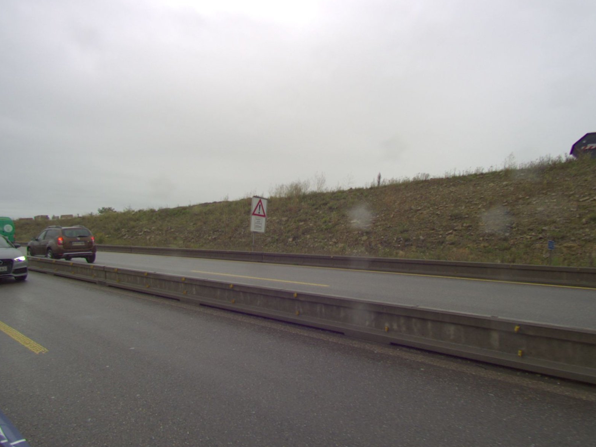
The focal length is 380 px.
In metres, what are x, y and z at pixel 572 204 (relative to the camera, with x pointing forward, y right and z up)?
(18.01, 12.78, 0.85)

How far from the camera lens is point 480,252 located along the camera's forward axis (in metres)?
17.2

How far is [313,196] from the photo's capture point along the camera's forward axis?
103 ft

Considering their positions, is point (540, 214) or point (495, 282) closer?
point (495, 282)

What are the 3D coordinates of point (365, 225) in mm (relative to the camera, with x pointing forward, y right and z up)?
(23670, 4180, -118)

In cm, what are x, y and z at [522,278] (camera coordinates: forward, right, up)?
(1060, 618, -147)

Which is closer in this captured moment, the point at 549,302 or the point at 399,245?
the point at 549,302

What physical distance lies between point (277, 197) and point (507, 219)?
1805cm

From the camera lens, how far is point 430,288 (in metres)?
9.32

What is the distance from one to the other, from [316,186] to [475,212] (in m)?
14.1

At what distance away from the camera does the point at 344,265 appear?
14192 millimetres

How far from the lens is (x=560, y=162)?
72.8 ft

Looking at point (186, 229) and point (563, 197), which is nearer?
point (563, 197)

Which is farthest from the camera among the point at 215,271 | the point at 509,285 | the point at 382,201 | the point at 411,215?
the point at 382,201

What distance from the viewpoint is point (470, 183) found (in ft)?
79.5

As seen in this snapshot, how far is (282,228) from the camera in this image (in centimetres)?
2747

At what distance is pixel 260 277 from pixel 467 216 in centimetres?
1360

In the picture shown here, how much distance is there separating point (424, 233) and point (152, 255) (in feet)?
51.8

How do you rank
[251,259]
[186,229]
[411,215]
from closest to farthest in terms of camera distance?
[251,259] < [411,215] < [186,229]

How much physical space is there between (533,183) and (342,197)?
12251mm

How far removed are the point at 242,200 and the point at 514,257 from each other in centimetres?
2393

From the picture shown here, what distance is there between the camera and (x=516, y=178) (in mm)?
22752

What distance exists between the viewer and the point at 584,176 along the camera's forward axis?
20.0 meters
